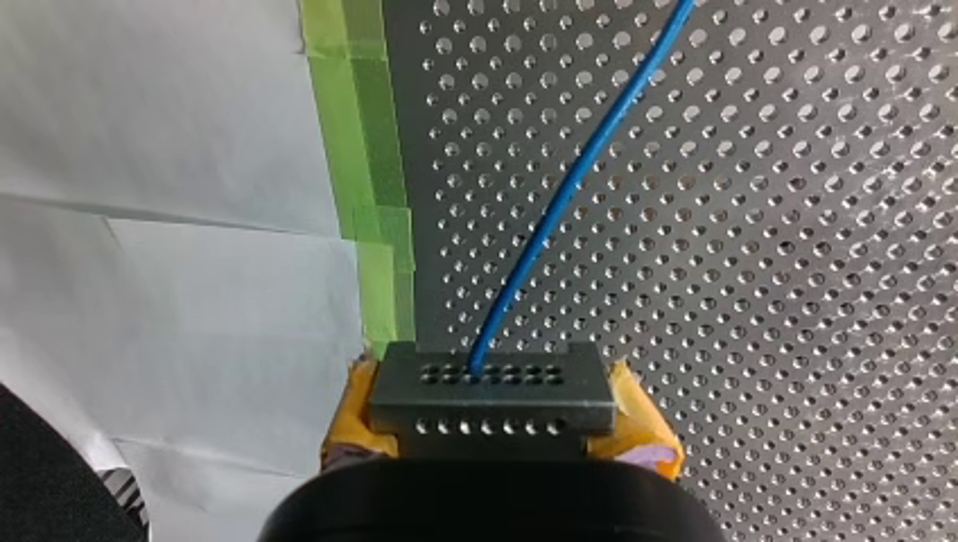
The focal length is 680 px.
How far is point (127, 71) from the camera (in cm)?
44.4
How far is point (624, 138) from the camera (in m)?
0.396
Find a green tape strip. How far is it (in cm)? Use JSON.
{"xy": [344, 37], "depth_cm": 40.0}
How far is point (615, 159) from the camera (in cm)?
40.3
